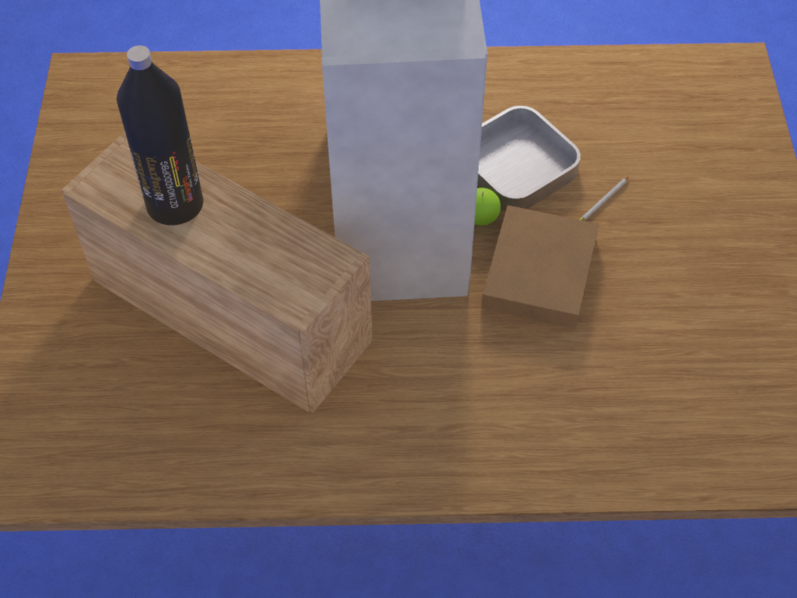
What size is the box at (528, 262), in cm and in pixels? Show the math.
Physical span ~ 15.9 cm
Edge pixels: (493, 255), (587, 276)
Span in pixels = sqrt((587 - 493)**2 + (276 - 255)**2) = 96 px
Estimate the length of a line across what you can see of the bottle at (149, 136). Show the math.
Physical span ~ 8.6 cm
Edge pixels: (128, 143), (188, 126)
Span in pixels = sqrt((188 - 128)**2 + (143 - 126)**2) = 62 px
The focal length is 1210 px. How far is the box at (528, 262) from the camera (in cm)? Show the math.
Depth = focal length * physical span / span in pixels = 1210 * 15.9 / 96 = 200.4 cm
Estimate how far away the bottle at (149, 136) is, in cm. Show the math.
Depth = focal length * physical span / span in pixels = 1210 * 8.6 / 62 = 167.8 cm
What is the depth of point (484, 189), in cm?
209.7
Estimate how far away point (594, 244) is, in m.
2.049
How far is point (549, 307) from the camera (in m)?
1.975
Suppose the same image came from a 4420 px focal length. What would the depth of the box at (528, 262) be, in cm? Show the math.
Depth = focal length * physical span / span in pixels = 4420 * 15.9 / 96 = 732.1 cm
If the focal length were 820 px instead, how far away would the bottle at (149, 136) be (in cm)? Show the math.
Depth = focal length * physical span / span in pixels = 820 * 8.6 / 62 = 113.7 cm
